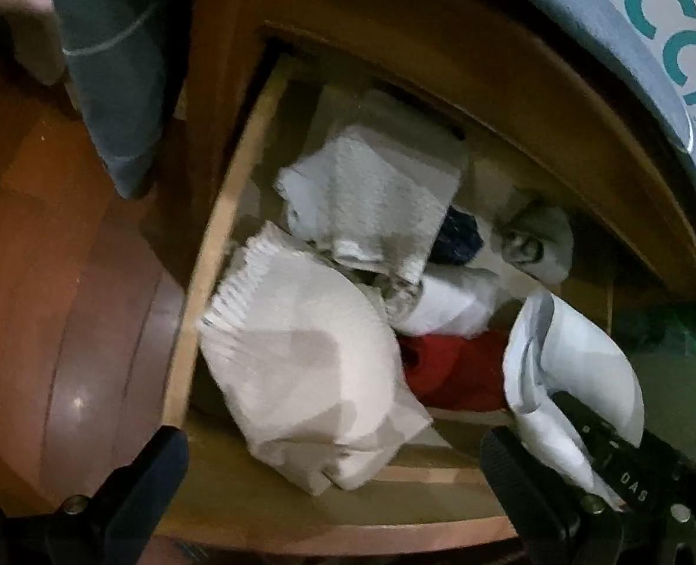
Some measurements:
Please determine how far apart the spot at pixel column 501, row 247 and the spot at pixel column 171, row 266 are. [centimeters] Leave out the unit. 42
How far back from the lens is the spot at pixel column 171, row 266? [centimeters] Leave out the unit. 47
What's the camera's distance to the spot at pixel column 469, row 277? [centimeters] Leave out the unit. 25
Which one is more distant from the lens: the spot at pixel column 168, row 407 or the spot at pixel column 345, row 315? spot at pixel column 345, row 315
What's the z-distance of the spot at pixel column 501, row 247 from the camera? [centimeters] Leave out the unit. 33
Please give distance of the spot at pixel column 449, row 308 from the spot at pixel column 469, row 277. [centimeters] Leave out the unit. 4
